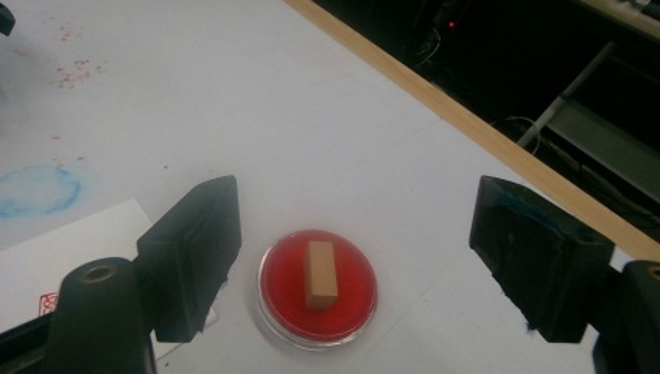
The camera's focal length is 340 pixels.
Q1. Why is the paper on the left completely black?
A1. It isn't black; the paper is white.

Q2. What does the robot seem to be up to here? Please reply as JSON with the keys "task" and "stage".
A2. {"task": "probably picking up a stamp-like block from a round ink pad to stamp a sheet of paper", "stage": "gripper open near the block, not yet holding it"}

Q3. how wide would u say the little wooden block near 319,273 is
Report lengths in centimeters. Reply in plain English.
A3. It's about 1.9 centimeters across.

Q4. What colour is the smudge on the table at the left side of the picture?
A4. The smudge is light blue.

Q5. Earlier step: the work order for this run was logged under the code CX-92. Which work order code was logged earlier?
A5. CX-92

